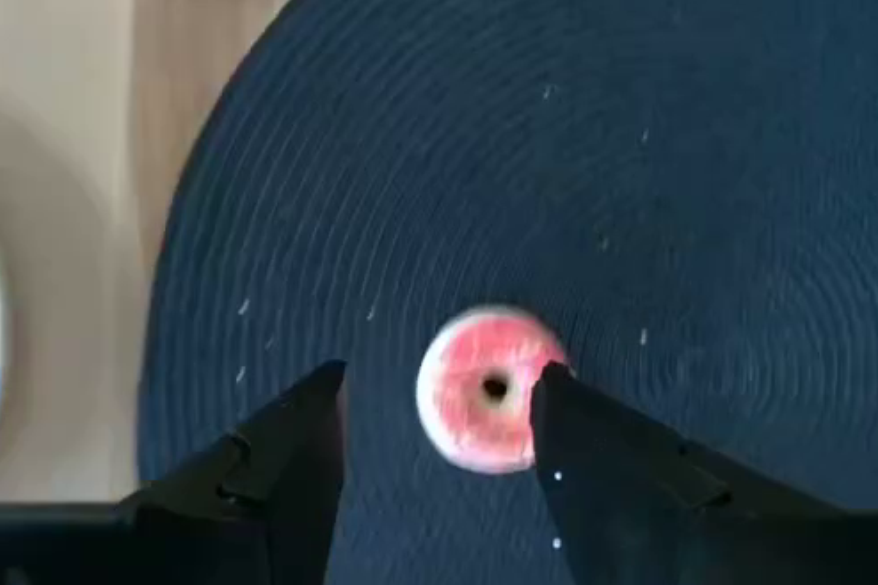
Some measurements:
(1) Along the direction of approach, how far does the pink-iced sprinkled donut lie ahead of the tips? A rough figure will do. Tell me briefly.
Solution: 4 centimeters from the fingertips.
(2) Determine whether the gripper is lined up with the pink-iced sprinkled donut to a tolerance of 4 centimeters. Yes or no?
Solution: yes
